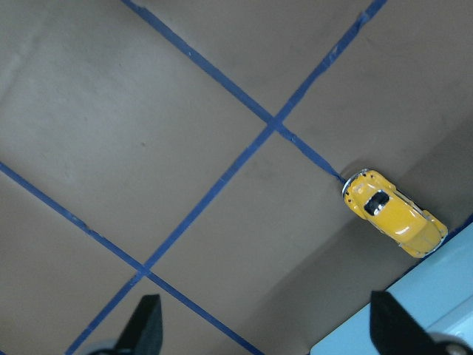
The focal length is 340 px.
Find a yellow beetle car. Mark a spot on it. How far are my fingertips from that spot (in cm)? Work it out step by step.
Where the fingertips would meet: pixel (263, 301), depth ≈ 16.0 cm
Yellow beetle car: pixel (370, 195), depth ≈ 35.1 cm
Forward = object depth − fingertip depth = 35.1 − 16.0 = 19.1 cm
Right of the fingertips ≈ 12.4 cm
Down from the fingertips ≈ -3.9 cm
Distance = √(forward² + right² + down²) = √(19.1² + 12.4² + (-3.9)²) = 23.1 cm
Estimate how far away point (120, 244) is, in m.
0.418
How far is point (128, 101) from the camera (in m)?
0.366
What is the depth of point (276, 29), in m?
0.337
